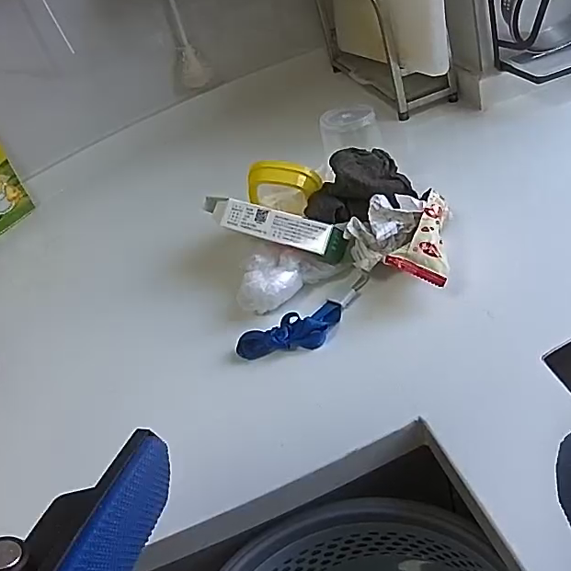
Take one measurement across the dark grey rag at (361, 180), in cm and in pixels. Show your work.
Real span ≈ 8.5 cm
Edge pixels: (307, 206), (395, 165)
Span in pixels = √((395 - 307)² + (206 - 165)²) = 97 px
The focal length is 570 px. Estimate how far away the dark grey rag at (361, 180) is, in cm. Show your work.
Depth = focal length · real span / span in pixels = 570 · 8.5 / 97 = 49.9 cm
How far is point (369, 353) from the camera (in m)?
0.419
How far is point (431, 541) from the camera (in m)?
0.401
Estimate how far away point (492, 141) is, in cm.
58.4
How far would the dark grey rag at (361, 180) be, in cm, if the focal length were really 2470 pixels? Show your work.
Depth = focal length · real span / span in pixels = 2470 · 8.5 / 97 = 216.4 cm
